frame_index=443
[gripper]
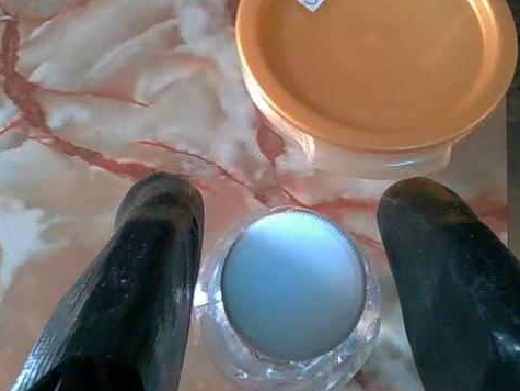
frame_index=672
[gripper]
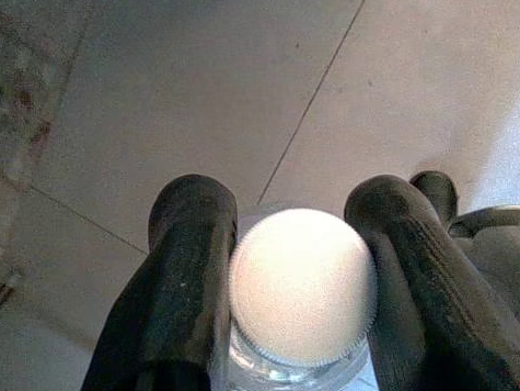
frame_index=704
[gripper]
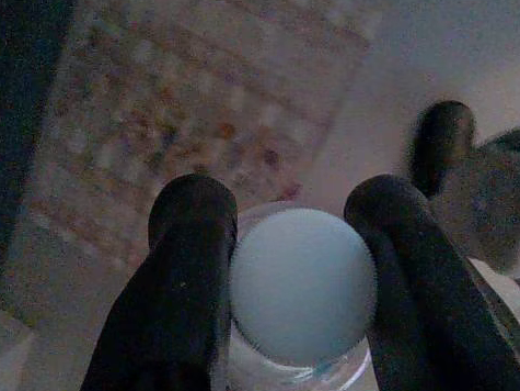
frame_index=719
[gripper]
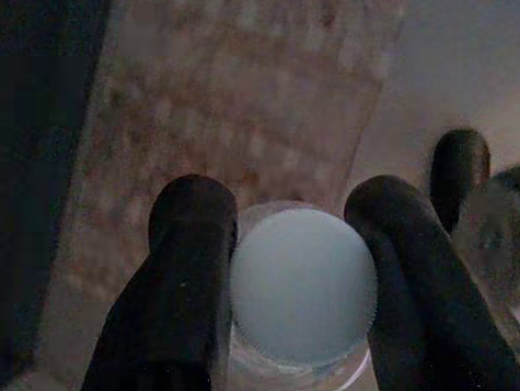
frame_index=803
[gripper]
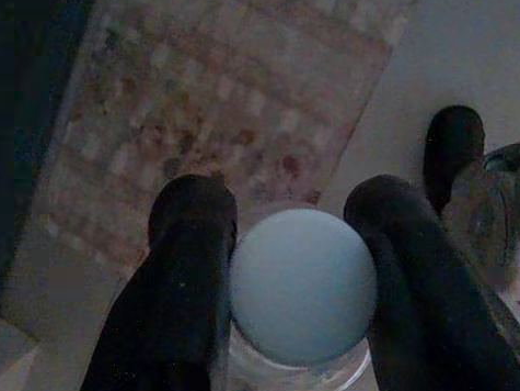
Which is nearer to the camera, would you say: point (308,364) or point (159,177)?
Point (308,364), it seems.
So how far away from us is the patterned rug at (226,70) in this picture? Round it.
Roughly 0.62 metres from the viewpoint.
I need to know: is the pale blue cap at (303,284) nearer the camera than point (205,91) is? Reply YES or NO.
YES
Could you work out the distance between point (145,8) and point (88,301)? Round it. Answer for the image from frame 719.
My estimate is 0.51 metres.
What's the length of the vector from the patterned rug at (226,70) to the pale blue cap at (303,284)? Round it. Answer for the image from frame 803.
Somewhere around 0.58 metres.
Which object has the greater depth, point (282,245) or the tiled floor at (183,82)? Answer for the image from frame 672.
It would be the tiled floor at (183,82).
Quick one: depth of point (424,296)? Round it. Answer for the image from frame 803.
0.07 metres from the camera.
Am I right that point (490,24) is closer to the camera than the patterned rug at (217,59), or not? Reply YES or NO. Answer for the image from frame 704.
YES
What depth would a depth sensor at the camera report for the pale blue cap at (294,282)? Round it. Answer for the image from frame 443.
The camera is 0.08 metres from the pale blue cap at (294,282).
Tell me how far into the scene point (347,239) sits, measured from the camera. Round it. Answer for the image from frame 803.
Point (347,239) sits about 0.08 metres away.
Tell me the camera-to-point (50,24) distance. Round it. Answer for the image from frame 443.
Around 0.28 metres.
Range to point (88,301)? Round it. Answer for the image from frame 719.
It's roughly 0.79 metres from the lens.
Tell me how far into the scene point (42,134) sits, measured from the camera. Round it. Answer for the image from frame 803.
Roughly 0.69 metres.
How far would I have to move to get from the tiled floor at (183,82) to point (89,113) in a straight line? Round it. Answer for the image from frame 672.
Approximately 0.17 metres.
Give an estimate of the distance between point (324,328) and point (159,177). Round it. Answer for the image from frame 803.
~0.63 metres
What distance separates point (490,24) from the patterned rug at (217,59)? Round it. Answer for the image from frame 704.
I'd say 0.36 metres.
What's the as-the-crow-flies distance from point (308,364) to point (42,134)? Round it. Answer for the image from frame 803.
approx 0.72 metres
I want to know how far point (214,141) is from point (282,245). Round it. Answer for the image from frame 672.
About 0.60 metres apart.
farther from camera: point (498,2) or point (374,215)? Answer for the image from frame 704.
I think point (498,2).
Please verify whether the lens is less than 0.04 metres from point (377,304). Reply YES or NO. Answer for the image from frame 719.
NO
